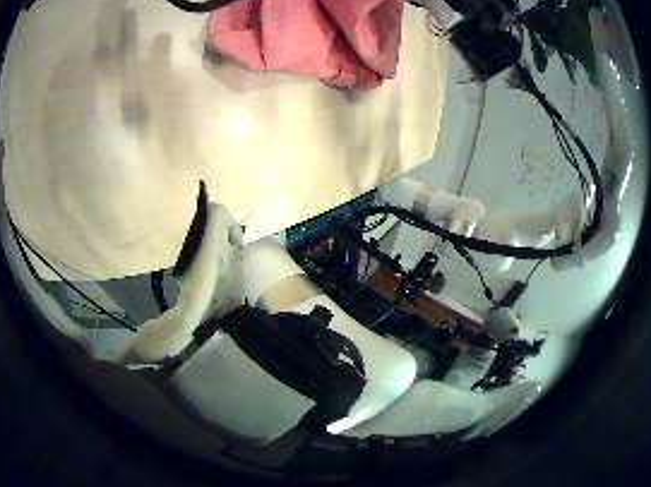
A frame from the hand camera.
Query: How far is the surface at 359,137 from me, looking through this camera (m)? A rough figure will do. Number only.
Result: 0.29
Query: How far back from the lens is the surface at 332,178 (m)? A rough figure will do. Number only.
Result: 0.31
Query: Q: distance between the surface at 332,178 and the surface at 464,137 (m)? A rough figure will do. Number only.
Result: 1.13
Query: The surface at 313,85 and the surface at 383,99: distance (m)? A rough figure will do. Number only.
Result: 0.19
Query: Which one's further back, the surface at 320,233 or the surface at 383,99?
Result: surface at 320,233
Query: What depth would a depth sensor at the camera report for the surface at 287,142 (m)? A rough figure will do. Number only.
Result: 0.21
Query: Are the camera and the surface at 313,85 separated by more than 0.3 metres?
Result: No
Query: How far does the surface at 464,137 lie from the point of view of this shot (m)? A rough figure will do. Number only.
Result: 0.85
